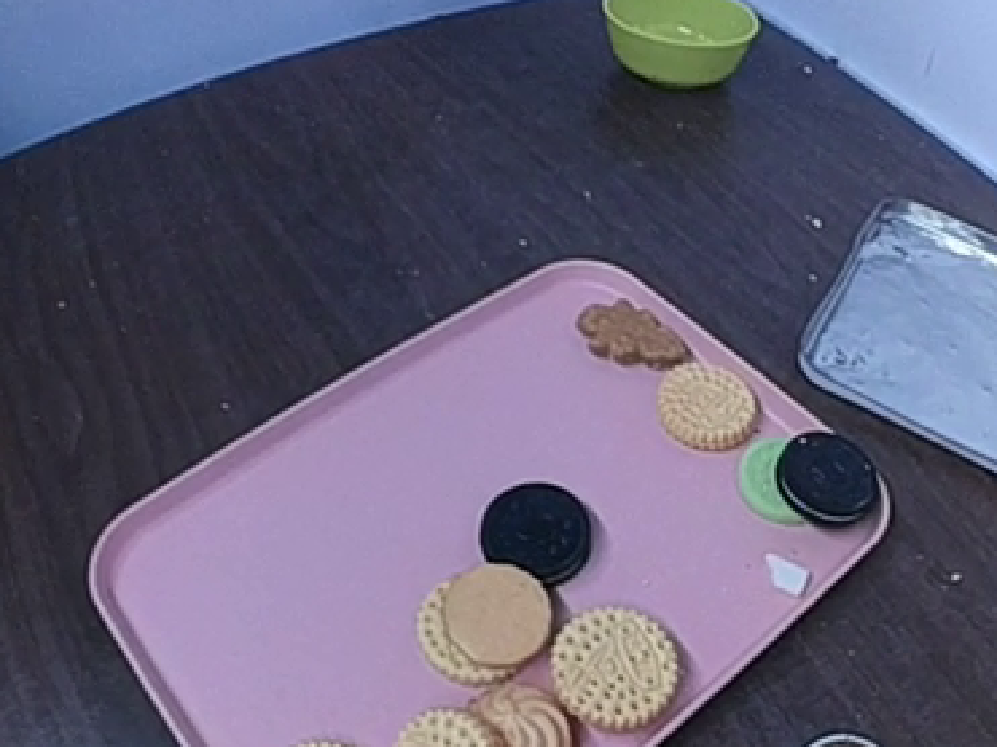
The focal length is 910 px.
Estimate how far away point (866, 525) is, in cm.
39.7
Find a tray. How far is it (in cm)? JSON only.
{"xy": [262, 584], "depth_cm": 36.2}
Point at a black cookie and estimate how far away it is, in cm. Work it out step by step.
Location: (536, 528)
Edge pixels: (486, 507), (590, 552)
Apparent size = sqrt((590 - 486)^2 + (552 - 507)^2) = 113 px
True size ≈ 4.7 cm
Depth = focal length * true size / apparent size = 910 * 4.7 / 113 = 37.8 cm
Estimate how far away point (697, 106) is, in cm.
60.8
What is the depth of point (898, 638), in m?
0.371
